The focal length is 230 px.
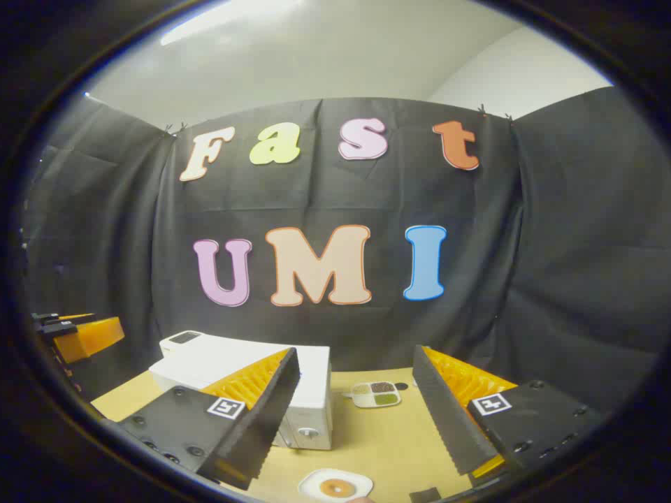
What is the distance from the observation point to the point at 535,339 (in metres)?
0.47

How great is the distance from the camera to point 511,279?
2.097 feet

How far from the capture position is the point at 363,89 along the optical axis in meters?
1.50

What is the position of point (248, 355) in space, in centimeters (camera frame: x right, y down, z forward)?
(-23.1, 30.1, 48.4)

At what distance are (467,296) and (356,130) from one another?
82.9 centimetres

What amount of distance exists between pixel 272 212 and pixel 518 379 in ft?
3.89

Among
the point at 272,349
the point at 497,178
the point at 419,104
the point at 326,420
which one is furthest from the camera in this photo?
the point at 419,104

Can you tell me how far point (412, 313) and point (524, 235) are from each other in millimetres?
548

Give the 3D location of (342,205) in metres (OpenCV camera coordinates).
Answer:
(0.023, -0.177, 0.736)

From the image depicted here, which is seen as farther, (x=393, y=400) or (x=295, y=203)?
(x=295, y=203)

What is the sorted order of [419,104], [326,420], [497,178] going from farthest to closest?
[419,104]
[497,178]
[326,420]

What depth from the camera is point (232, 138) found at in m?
0.77

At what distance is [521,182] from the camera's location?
631mm

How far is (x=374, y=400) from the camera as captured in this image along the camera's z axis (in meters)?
0.54

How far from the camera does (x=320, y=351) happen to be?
21.06 inches

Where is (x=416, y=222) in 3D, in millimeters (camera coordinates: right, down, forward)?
(272, -113, 716)

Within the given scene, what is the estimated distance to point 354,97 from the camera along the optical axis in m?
0.76

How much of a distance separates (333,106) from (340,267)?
2.522ft

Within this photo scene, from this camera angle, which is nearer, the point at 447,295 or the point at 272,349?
the point at 272,349

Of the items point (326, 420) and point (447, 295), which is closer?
point (326, 420)

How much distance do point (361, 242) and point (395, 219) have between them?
0.15 meters

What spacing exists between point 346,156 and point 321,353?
0.73m

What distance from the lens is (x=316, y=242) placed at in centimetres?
74.1
